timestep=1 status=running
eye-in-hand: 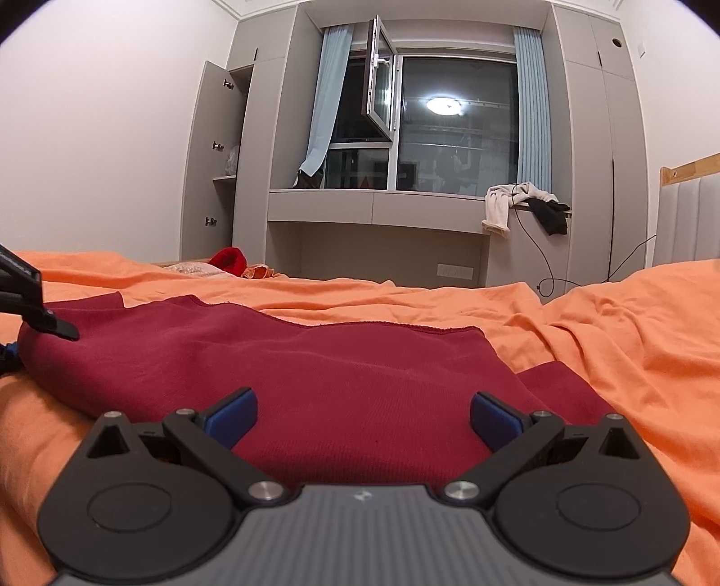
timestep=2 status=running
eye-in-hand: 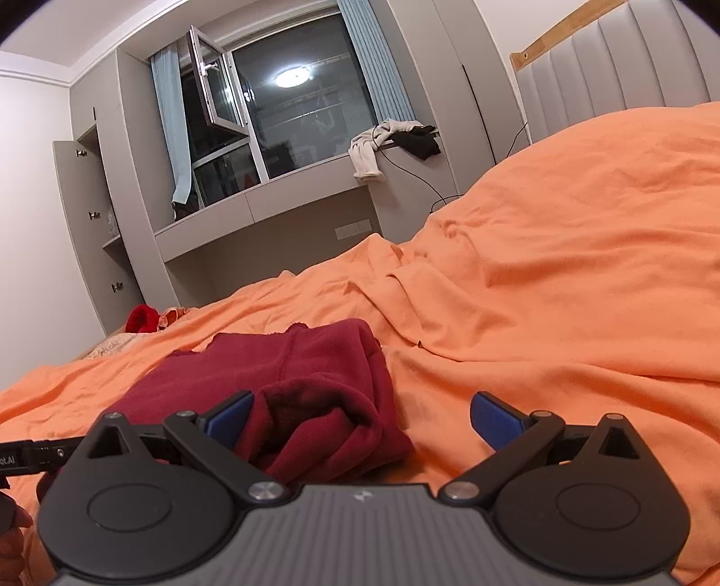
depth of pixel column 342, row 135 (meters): 2.37
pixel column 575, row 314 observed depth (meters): 0.21
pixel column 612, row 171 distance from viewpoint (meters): 0.27
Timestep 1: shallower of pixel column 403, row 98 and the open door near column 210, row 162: open door near column 210, row 162
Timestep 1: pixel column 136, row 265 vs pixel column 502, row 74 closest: pixel column 136, row 265
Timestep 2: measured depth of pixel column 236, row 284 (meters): 2.37
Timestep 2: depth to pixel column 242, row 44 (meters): 1.91
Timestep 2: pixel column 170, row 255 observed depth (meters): 1.82
